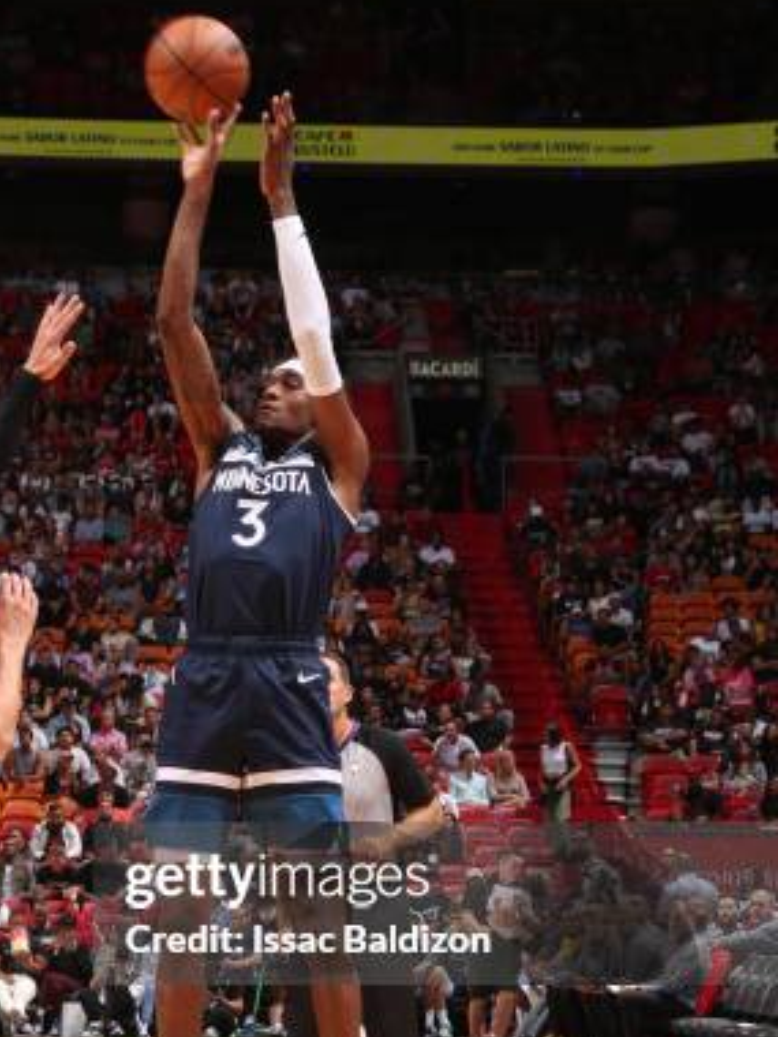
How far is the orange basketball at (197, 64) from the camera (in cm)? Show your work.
Edge pixels: (192, 15), (192, 127)
True span ≈ 30.5 cm
Span in pixels = 127 − 15 = 112 px
Focal length ≈ 2190 px
Distance = focal length × true span / span in pixels = 2190 × 30.5 / 112 = 596.4 cm
